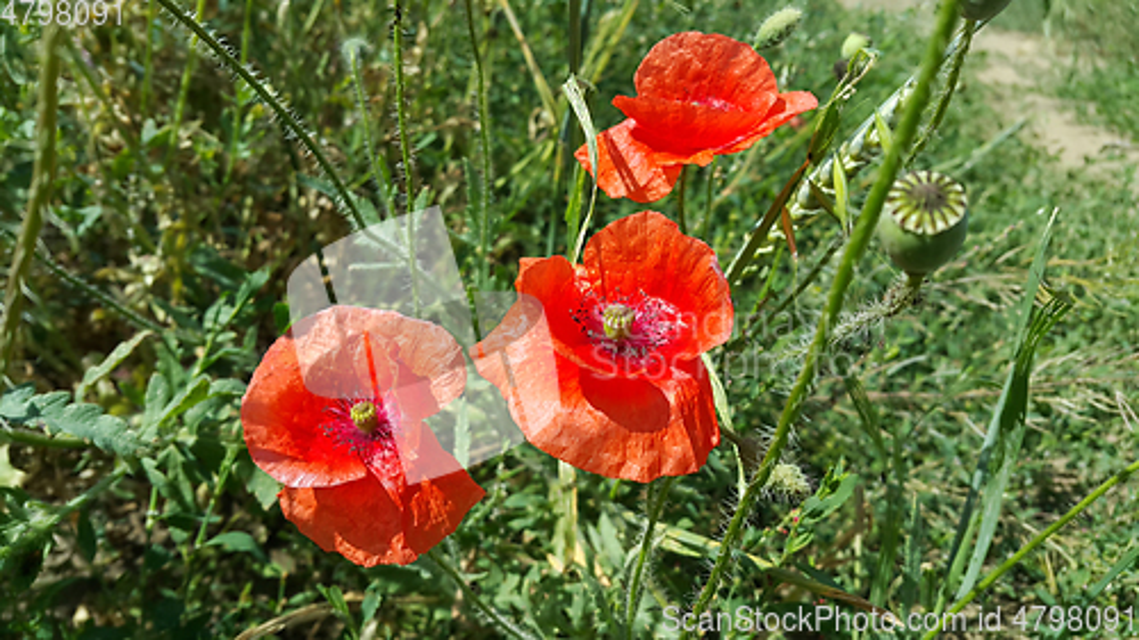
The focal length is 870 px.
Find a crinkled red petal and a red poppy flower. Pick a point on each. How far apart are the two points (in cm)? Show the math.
Crinkled red petal: pixel (338, 376), depth ≈ 20.9 cm
Red poppy flower: pixel (616, 351), depth ≈ 21.2 cm
Gap in the image plane ≈ 6.8 cm
Depth gap = 21.2 - 20.9 = 0.3 cm
Distance = √(gap in the image plane² + depth gap²) = √(6.8² + 0.3²) = 6.8 cm
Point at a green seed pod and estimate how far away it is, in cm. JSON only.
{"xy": [923, 222], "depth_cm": 16.2}
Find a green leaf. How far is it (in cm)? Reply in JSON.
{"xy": [1010, 413], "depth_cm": 20.9}
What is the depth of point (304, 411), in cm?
20.4
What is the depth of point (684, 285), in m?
0.210
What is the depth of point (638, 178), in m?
0.209
